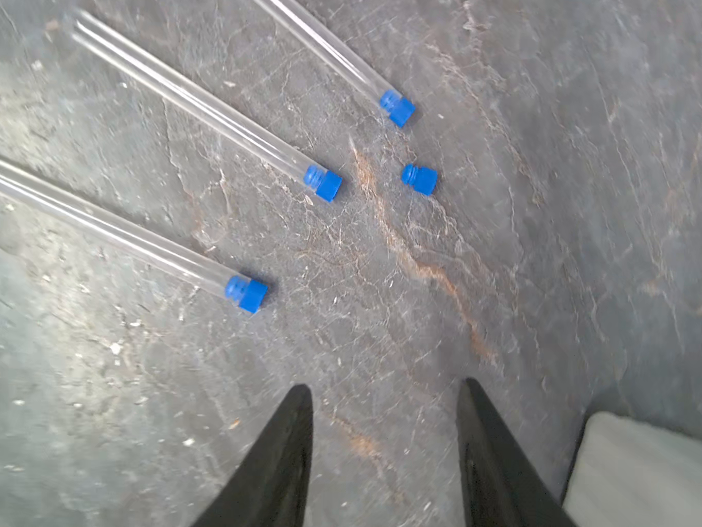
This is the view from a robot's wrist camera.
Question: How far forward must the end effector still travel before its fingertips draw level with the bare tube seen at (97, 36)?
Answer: 5.6 in

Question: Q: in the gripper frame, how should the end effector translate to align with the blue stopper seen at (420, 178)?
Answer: 1.0 in right, then 0.3 in up

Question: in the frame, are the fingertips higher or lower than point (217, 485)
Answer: higher

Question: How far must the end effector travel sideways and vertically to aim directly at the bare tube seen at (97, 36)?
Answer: 6.0 in left, then 3.3 in up

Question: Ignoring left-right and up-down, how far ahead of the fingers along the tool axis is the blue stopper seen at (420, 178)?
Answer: 5.9 in

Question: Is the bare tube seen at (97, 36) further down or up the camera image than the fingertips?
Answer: up

